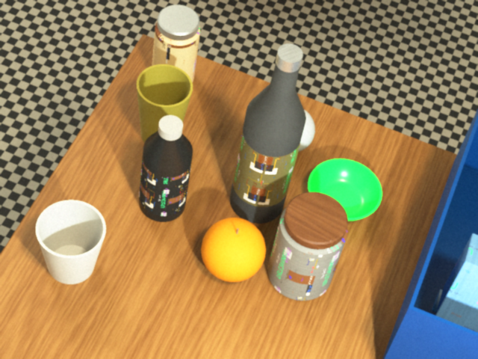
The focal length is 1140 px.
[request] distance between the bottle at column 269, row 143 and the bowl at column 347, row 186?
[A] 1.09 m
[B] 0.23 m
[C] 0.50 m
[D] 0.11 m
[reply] B
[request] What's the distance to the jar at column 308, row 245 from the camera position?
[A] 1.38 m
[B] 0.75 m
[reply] A
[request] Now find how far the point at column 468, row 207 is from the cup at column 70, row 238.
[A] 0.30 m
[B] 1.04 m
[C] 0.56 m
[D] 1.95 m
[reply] C
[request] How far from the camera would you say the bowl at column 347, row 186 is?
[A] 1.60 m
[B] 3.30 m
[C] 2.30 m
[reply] A
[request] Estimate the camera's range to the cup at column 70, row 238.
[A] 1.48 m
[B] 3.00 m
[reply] A
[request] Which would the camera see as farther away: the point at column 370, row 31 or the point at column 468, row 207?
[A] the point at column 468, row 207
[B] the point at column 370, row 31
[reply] B
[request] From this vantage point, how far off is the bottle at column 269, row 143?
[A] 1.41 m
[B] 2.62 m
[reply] A
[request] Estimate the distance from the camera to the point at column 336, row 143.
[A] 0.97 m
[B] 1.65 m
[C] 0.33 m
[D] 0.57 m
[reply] B
